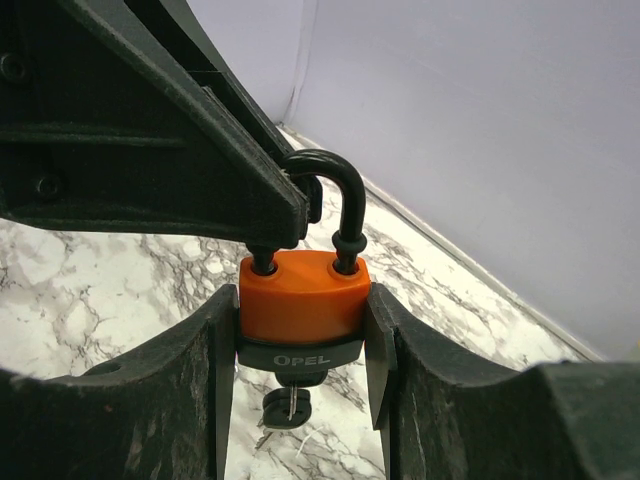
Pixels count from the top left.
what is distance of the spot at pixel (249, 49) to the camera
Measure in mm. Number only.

727

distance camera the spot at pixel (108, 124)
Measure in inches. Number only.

3.9

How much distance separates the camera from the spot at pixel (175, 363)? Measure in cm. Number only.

7.7

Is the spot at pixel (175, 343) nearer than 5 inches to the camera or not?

yes

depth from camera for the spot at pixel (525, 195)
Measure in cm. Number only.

58.3

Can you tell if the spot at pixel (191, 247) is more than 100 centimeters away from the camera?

no

